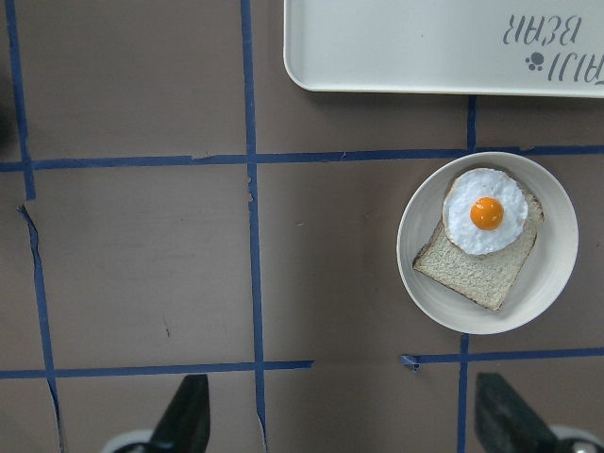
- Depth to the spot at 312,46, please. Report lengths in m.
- About 0.461m
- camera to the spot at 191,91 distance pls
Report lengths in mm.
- About 466mm
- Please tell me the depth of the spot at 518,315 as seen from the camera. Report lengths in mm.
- About 491mm
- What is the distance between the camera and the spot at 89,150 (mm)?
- About 471mm
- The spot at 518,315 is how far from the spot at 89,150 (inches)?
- About 19.9in
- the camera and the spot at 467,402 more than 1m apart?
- No
